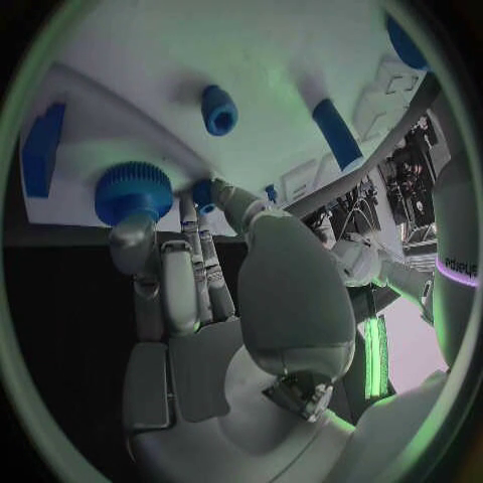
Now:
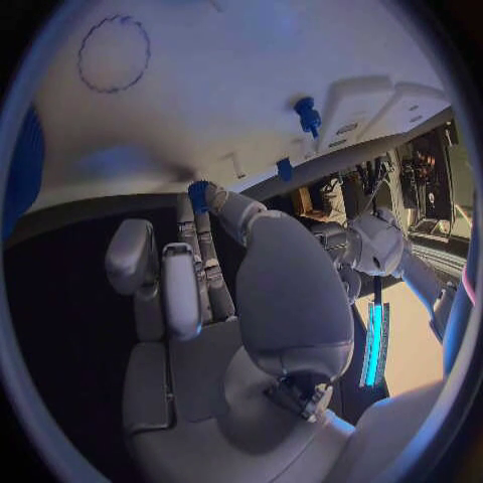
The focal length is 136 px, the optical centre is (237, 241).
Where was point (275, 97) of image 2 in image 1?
[253, 189]
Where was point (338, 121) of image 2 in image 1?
[291, 187]
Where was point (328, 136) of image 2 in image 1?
[289, 194]
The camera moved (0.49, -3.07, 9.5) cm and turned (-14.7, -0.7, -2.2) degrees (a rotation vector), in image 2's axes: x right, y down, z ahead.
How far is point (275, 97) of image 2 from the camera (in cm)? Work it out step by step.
In image 1: (253, 189)
Lens distortion: too large to triangulate
Depth by eye ≈ 5.8 cm
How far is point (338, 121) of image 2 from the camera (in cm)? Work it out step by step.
In image 1: (291, 187)
Lens distortion: too large to triangulate
Depth by eye ≈ 7.9 cm
